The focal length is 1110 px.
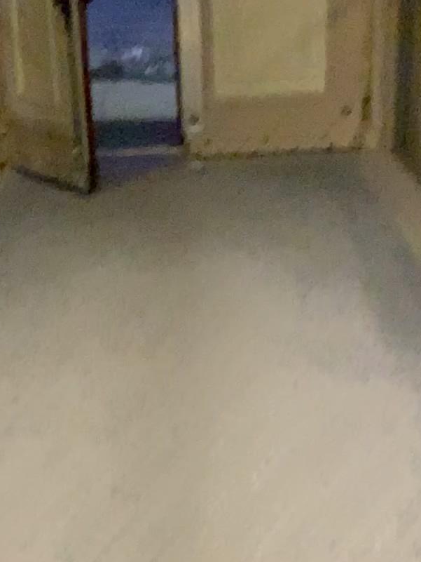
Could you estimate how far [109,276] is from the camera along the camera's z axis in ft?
14.7

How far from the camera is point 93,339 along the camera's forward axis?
3840mm

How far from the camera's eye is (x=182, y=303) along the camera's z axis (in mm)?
4156

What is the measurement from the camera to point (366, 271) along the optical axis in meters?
4.44

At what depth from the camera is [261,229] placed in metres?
5.01

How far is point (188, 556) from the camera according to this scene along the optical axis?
2564mm

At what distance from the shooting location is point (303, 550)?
2575mm
